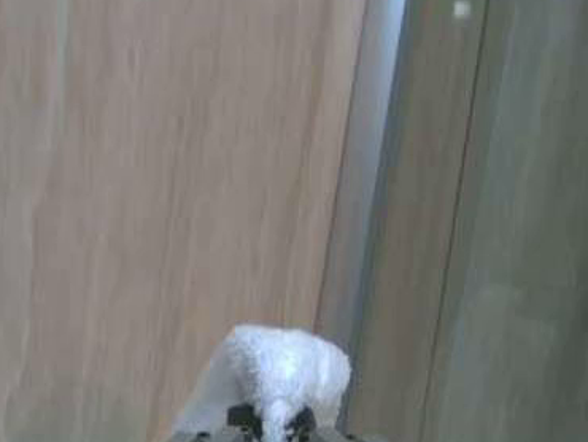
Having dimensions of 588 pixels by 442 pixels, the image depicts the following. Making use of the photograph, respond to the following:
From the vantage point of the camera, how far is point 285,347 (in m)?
0.206

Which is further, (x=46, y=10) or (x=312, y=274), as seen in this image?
(x=312, y=274)

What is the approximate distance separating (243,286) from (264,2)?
0.560 ft

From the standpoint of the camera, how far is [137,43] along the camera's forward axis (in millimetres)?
296

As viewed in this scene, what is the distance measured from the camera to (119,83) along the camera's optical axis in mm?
289

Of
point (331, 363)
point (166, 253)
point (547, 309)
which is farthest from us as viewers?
point (547, 309)

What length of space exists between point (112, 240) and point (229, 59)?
0.134 m

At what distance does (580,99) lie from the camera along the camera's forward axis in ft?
1.656

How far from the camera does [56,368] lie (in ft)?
0.911

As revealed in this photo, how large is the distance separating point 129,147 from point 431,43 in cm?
37.5

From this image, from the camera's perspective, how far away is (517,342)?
1.677 feet

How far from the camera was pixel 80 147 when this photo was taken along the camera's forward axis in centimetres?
27.1

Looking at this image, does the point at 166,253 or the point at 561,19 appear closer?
the point at 166,253

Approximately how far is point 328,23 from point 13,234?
33.2cm

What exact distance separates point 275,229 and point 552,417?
0.286m

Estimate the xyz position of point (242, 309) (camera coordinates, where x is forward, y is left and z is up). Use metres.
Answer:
(0.434, 0.044, -0.056)

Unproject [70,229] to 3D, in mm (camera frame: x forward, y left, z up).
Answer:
(273, 123, -3)

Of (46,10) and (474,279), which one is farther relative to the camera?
(474,279)

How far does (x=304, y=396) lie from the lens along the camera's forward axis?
199 mm

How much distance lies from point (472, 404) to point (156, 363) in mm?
328

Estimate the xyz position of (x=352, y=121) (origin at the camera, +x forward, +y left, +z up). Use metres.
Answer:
(0.565, -0.061, 0.080)

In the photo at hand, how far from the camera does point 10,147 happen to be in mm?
236

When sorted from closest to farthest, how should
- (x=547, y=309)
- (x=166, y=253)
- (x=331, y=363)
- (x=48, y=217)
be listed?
(x=331, y=363) < (x=48, y=217) < (x=166, y=253) < (x=547, y=309)
